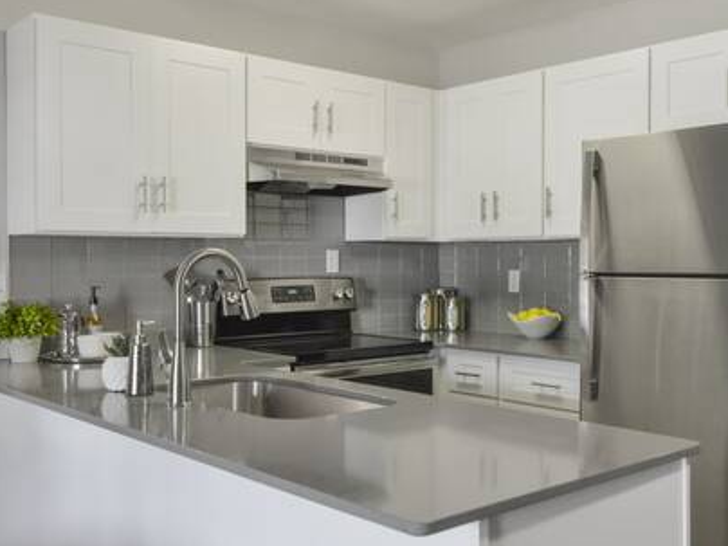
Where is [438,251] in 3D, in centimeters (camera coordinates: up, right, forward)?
(12, 42, 471)

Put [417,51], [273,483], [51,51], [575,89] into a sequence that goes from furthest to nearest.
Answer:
[417,51] > [575,89] > [51,51] > [273,483]

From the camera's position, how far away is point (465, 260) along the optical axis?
459 cm

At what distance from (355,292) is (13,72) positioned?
1.90 metres

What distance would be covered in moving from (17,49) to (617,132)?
233 centimetres

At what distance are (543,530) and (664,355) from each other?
1.51m

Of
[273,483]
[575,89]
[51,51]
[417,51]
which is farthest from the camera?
[417,51]

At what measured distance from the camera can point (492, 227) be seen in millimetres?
3979

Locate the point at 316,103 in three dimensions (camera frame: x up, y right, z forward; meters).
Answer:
(0.75, -0.21, 3.76)

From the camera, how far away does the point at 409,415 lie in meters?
1.96

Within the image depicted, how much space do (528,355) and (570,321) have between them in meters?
0.65

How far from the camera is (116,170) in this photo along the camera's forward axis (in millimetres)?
3147

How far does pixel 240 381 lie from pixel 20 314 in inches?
36.0

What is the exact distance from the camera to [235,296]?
7.75 ft

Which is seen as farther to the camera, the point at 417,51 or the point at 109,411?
the point at 417,51

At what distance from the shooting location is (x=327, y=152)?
379 centimetres

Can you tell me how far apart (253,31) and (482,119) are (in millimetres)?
1152

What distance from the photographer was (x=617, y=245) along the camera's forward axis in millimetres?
2828

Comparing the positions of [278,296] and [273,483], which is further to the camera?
[278,296]

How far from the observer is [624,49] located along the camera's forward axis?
3868 mm

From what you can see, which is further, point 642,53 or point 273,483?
point 642,53

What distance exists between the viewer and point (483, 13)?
4076 millimetres

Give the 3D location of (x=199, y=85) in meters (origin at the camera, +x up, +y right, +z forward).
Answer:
(0.74, -0.65, 3.38)
